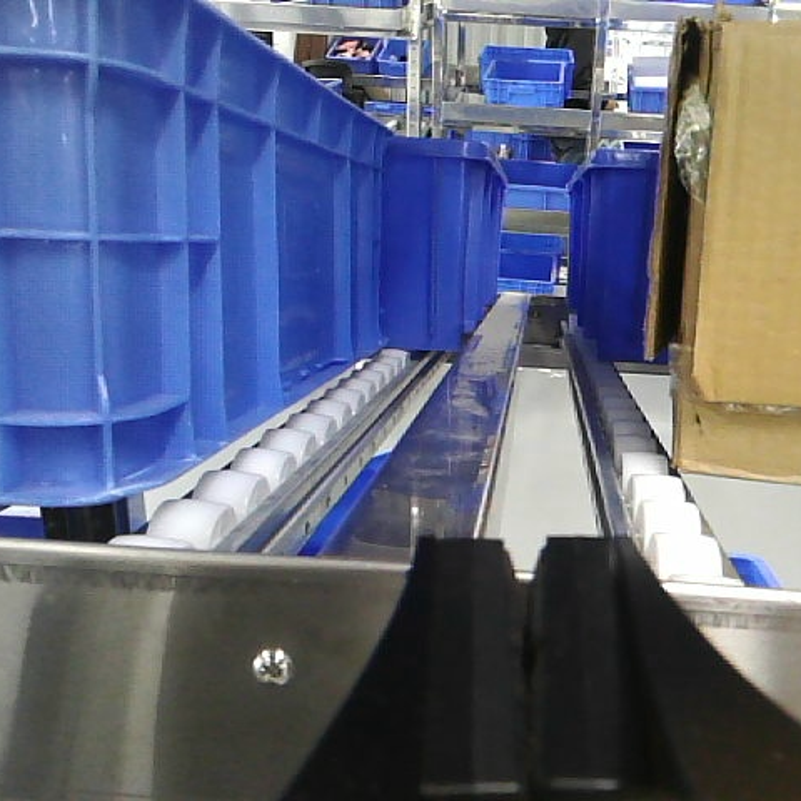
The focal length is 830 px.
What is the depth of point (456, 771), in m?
0.072
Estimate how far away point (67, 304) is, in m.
0.245
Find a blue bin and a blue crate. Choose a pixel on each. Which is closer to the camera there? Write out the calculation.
Blue bin: at (444, 184), depth ≈ 65.7 cm
Blue crate: at (184, 216), depth ≈ 28.7 cm
Compare the depths: 28.7 < 65.7
Closer to the camera: blue crate
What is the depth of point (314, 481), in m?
0.411
